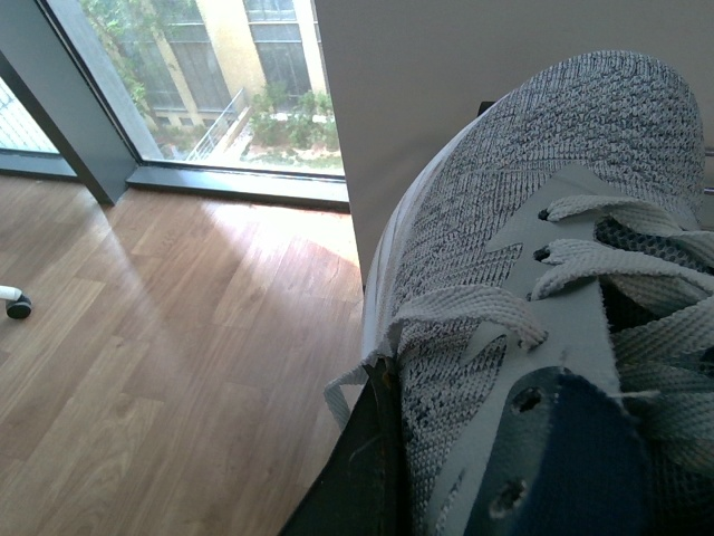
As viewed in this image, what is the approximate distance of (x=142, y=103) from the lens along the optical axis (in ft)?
4.541

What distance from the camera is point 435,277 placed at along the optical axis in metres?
0.106

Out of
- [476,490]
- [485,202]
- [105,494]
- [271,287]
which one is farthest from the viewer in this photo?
[271,287]

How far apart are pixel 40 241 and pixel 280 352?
3.095 ft

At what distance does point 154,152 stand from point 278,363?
0.967 m

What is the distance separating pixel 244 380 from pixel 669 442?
1.004m

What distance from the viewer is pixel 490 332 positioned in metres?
0.079

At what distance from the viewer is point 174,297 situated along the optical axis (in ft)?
3.912

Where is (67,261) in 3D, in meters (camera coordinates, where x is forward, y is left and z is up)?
(1.325, 0.867, 0.038)

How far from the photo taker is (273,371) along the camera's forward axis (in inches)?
39.78

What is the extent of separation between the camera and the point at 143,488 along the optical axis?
0.871 m

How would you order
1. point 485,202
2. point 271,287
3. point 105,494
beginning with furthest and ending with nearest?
point 271,287
point 105,494
point 485,202

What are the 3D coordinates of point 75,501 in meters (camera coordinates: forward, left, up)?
(0.869, 0.554, -0.448)

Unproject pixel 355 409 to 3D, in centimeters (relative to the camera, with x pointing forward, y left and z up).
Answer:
(8.0, 0.0, -2.4)

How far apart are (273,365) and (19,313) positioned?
754 mm

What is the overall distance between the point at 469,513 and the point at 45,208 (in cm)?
184.4

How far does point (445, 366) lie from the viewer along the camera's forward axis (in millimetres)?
81

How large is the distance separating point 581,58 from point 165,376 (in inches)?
42.21

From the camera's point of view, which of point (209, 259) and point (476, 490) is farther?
point (209, 259)

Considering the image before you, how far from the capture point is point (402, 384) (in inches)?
3.40

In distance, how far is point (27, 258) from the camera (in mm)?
1352

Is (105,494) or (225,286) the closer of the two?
(105,494)

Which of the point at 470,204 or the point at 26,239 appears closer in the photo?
the point at 470,204
